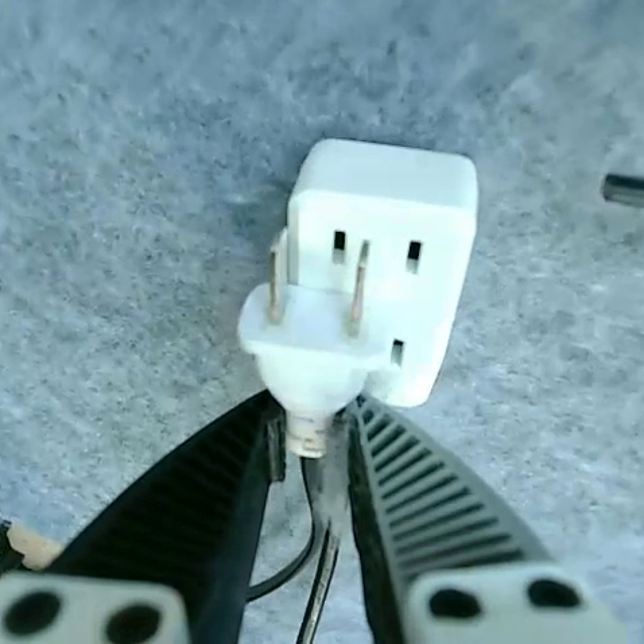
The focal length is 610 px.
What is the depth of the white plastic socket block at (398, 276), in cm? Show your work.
Real size ≈ 3.1 cm
Endpoints: (289, 261), (462, 285)
Size in pixels = sqrt((462 - 289)^2 + (285 - 261)^2) = 175 px
Depth = focal length * real size / size in pixels = 610 * 3.1 / 175 = 10.8 cm
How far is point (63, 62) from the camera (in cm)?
10.8
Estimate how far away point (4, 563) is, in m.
0.24
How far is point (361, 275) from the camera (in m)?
0.11
